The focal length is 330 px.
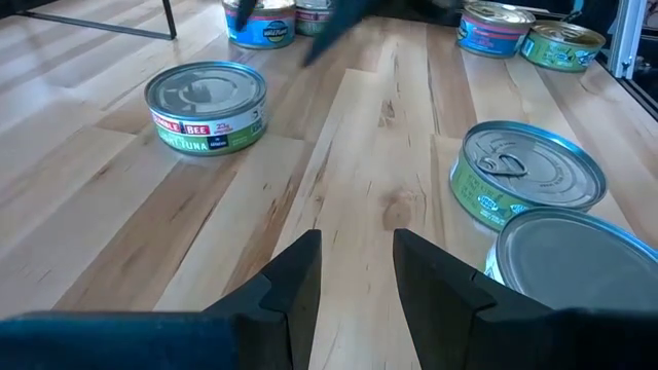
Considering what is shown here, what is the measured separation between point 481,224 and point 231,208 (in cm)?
15.7

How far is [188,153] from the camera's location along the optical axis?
0.238 m

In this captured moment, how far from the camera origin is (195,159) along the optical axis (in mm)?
234

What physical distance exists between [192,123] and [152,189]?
0.161 ft

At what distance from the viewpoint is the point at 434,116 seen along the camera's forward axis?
0.302 m

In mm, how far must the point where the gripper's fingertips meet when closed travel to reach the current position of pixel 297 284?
45

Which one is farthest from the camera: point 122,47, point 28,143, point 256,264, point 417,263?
point 122,47

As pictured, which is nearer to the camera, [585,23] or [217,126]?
[217,126]

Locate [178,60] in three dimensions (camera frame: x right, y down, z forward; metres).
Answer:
(-0.160, -0.134, 0.346)

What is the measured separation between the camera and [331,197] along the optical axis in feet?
0.712

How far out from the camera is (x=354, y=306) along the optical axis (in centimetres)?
16.4

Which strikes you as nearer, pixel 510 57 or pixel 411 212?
pixel 411 212

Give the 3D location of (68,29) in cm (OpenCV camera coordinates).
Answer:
(-30.5, -18.4, 38.2)

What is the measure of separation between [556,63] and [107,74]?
494 mm

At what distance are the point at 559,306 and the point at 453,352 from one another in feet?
0.325

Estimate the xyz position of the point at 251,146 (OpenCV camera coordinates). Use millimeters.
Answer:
(-60, -31, 250)

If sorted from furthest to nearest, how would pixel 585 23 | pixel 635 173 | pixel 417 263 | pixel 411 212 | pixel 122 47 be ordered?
pixel 585 23, pixel 122 47, pixel 635 173, pixel 411 212, pixel 417 263

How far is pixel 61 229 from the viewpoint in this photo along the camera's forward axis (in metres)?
0.183

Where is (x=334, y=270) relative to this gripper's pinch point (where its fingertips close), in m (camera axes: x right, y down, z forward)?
(-0.008, 0.025, 0.068)

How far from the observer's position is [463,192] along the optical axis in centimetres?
21.4

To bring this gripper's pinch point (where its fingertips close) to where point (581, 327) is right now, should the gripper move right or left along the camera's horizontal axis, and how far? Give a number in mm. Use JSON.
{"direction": "right", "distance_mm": 18}

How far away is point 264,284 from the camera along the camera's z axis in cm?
6.8

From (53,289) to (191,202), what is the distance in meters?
0.077

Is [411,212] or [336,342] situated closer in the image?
[336,342]

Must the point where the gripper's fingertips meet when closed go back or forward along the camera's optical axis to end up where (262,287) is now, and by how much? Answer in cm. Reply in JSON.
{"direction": "back", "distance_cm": 4.3}

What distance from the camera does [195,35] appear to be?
1.305 feet

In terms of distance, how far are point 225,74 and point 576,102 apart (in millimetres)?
351
